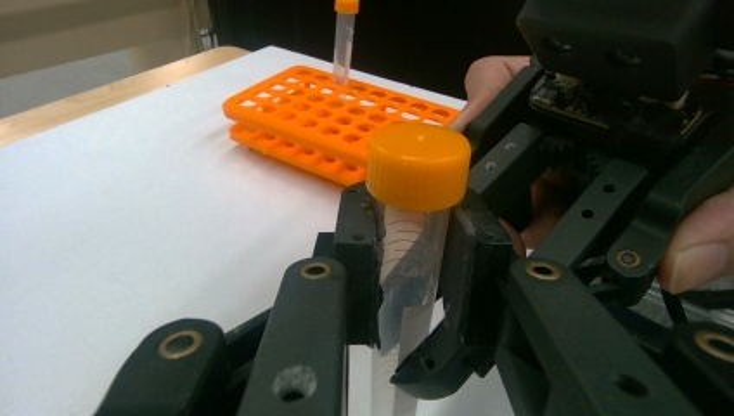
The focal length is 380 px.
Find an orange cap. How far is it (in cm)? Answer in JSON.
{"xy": [419, 151], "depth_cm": 8.2}
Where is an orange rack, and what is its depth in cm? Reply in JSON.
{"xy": [307, 120], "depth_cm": 32.9}
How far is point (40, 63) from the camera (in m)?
1.277
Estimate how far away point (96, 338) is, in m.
0.213
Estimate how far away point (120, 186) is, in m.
0.315
